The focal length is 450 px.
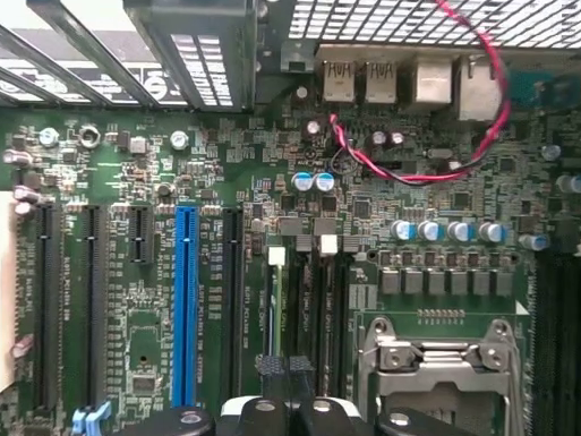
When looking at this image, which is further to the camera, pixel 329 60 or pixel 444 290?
pixel 444 290

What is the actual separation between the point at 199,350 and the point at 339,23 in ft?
0.487

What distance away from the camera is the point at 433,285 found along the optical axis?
205 millimetres

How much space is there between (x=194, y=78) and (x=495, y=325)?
0.569ft

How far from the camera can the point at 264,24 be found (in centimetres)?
14.7

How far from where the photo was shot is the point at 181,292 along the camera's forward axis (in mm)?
192

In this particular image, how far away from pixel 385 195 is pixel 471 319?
0.232ft

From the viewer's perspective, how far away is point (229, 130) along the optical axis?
0.200 metres

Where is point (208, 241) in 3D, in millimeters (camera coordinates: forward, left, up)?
(201, 37, -11)

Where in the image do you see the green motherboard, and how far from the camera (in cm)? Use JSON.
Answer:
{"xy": [126, 334], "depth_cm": 20.0}

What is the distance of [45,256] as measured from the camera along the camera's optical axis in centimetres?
18.6

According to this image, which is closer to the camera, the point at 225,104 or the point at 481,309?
the point at 225,104

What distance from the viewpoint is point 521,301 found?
0.705ft

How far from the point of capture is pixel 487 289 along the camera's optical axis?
8.17 inches

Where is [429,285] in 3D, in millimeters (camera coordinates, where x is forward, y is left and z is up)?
(205, -62, -30)

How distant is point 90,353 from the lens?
0.192 m

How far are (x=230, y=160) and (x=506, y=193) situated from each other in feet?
0.424

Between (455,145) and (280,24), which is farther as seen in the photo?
(455,145)
